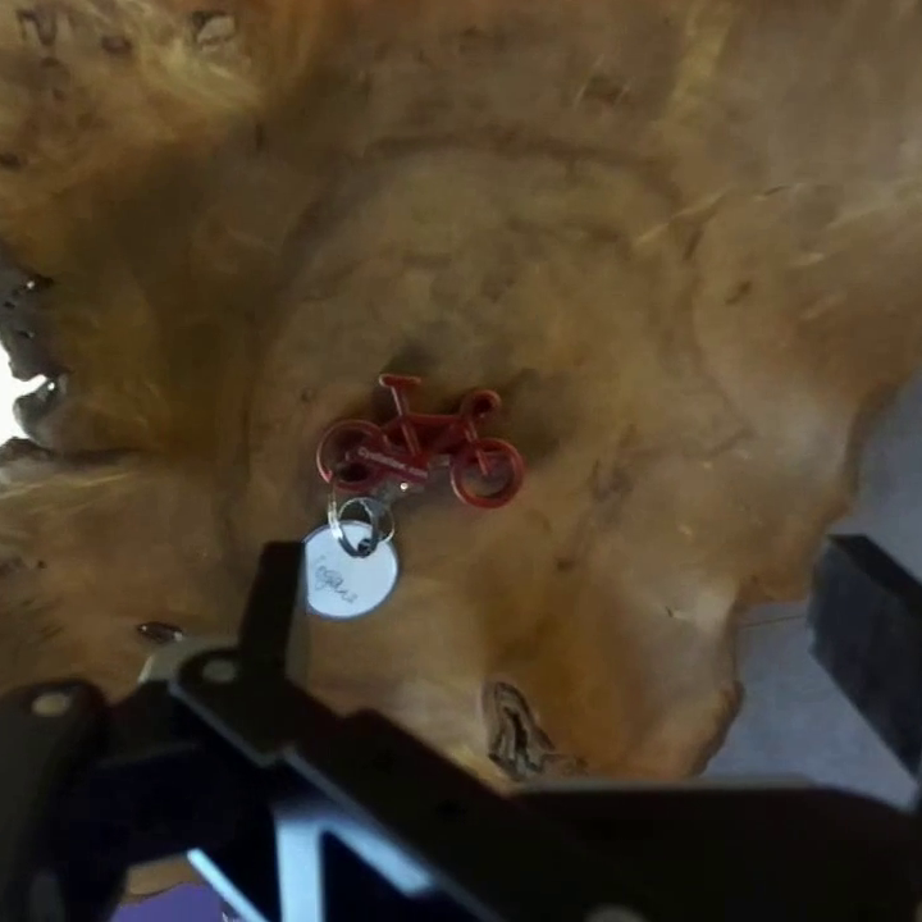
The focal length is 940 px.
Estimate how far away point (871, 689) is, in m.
0.14
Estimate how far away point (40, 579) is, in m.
0.24
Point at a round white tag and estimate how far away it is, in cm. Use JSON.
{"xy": [351, 580], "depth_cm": 27.4}
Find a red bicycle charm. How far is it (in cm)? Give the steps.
Pixel: (368, 452)
Opposite edges: (329, 429), (516, 449)
Apparent size = √((516 - 329)² + (449 - 429)²) = 188 px
Physical size ≈ 5.2 cm
Distance from the camera = focal length × physical size / apparent size = 940 × 5.2 / 188 = 26.0 cm
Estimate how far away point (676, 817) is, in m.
0.09
